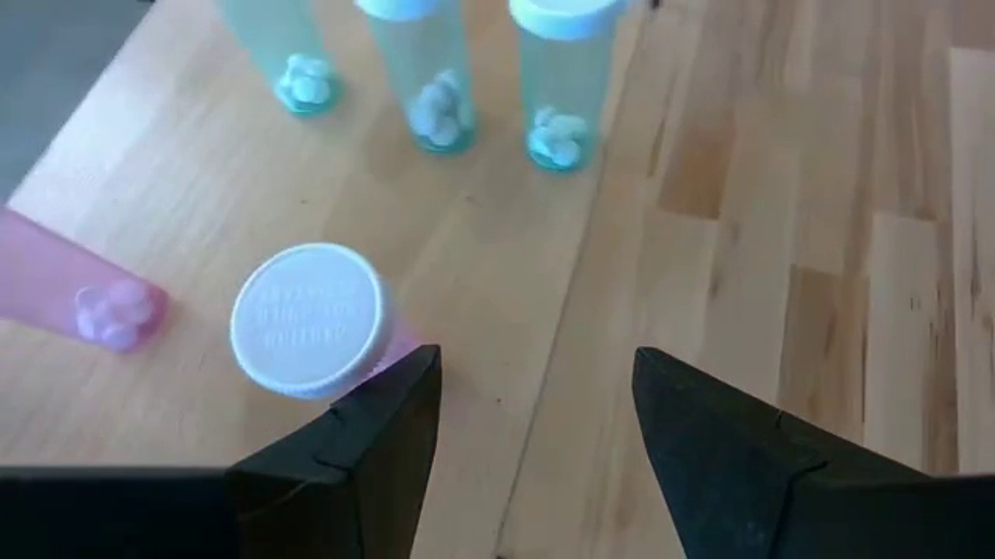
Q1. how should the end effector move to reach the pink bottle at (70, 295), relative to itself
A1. 11.9 cm to the left / 0.9 cm up / 2.1 cm forward

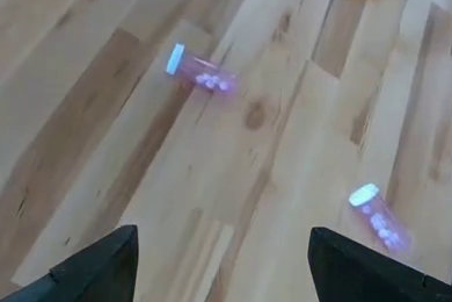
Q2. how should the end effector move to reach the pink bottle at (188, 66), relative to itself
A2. 1.9 cm to the left / 3.4 cm up / 26.9 cm forward

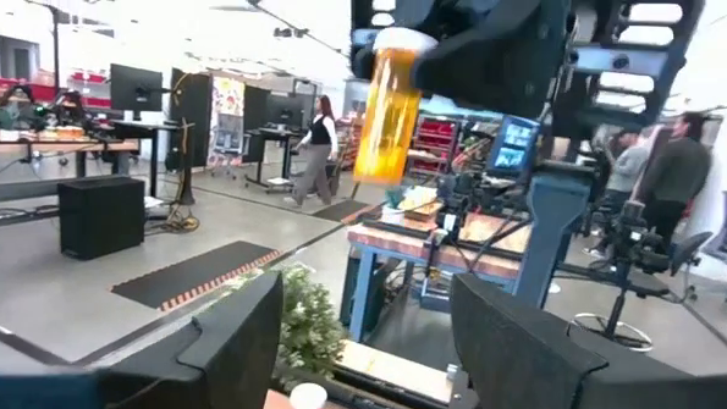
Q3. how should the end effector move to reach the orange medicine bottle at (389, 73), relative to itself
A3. 0.8 cm to the right / 5.7 cm up / 6.0 cm forward

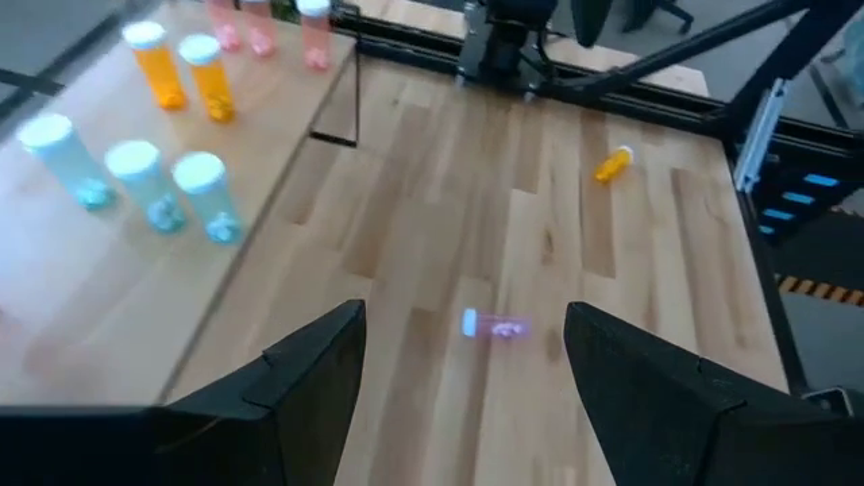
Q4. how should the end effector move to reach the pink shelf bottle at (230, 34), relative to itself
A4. 20.0 cm to the left / 10.3 cm up / 34.4 cm forward

